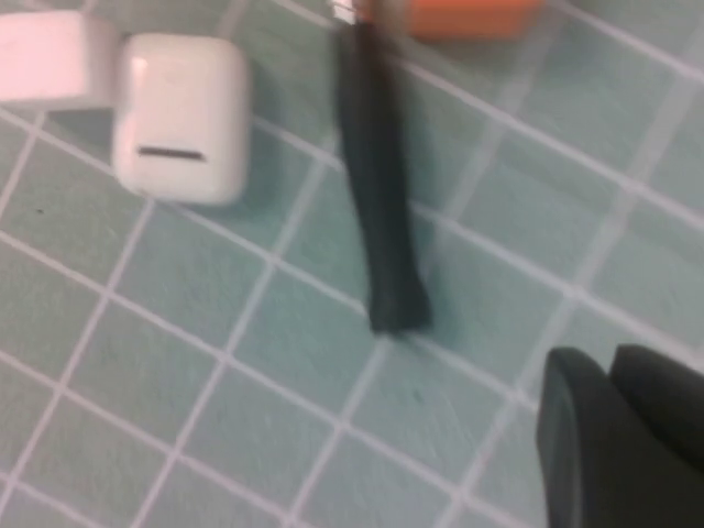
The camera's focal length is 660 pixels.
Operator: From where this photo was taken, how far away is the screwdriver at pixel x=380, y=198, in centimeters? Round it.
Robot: Its depth is about 23 cm.
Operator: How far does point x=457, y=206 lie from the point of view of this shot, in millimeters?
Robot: 243 mm.
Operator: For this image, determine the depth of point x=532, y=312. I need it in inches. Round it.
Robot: Approximately 10 in.
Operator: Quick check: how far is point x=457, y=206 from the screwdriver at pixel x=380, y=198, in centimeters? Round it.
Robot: Estimated: 3 cm.
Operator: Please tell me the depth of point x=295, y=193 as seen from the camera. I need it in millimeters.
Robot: 247 mm from the camera.
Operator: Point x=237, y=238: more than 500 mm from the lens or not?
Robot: Nope
